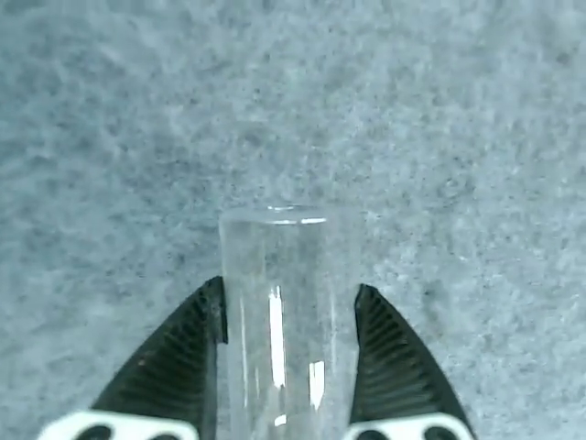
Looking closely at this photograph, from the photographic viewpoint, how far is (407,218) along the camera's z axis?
14.6 cm

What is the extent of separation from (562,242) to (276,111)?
0.120 meters

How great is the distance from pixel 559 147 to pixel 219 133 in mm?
123

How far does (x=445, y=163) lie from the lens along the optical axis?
145mm

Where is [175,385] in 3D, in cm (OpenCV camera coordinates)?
(-2.6, 3.4, 8.6)

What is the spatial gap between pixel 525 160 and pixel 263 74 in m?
0.099

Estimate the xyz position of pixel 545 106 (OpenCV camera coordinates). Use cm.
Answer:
(8.7, -4.1, 14.9)

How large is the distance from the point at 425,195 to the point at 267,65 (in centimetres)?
6.9

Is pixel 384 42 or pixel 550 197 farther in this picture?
pixel 550 197

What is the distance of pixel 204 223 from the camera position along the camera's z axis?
0.134 meters

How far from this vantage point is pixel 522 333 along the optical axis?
0.163 metres

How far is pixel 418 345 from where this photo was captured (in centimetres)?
9.6

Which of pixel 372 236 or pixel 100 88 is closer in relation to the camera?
pixel 100 88

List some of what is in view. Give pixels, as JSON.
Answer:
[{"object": "clear bottle", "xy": [288, 266]}]

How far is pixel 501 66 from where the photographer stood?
0.472ft

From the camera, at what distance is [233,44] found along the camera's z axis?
0.416 feet

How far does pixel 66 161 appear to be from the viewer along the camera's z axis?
4.85 inches
